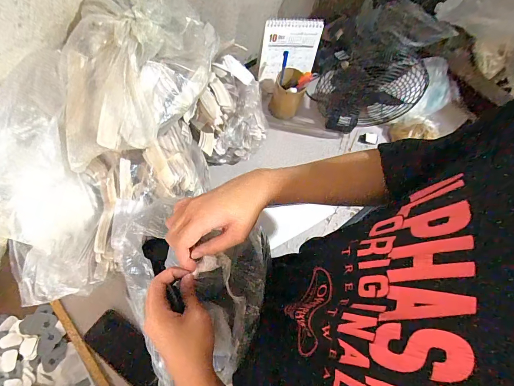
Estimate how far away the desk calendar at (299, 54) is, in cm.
76.4
